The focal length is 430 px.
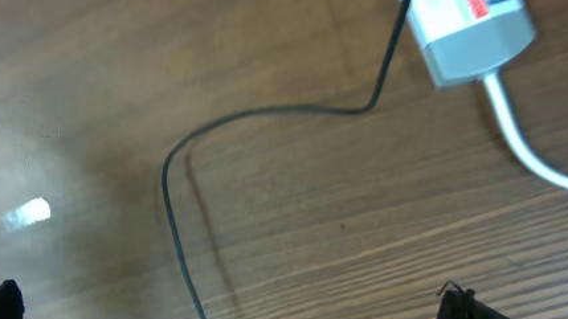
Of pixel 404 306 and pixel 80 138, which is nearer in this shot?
pixel 404 306

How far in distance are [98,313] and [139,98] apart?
18.9cm

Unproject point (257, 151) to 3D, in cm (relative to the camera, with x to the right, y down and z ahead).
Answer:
(-2.2, -0.6, 34.4)

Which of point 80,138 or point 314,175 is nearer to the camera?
point 314,175

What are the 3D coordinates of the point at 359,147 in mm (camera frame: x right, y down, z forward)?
(56, -9, 334)

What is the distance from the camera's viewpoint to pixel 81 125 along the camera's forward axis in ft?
1.195

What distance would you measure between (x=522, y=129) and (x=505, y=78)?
0.037 m

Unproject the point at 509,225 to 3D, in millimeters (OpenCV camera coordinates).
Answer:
(155, 46, 320)

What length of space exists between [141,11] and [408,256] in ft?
0.971

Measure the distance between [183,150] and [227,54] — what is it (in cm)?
8.7

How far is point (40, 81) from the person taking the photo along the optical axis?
1.220 feet

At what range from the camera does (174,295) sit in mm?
347

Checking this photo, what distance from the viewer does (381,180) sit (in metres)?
0.331

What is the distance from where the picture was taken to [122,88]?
1.184 feet

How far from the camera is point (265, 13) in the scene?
34.8 cm

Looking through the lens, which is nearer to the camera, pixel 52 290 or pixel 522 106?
pixel 522 106

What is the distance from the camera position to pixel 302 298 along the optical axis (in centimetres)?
33.4

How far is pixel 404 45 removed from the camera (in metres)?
0.334

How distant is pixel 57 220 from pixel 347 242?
251mm

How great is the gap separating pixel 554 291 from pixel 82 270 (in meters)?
0.360

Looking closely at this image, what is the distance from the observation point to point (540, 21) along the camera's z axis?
1.060 ft
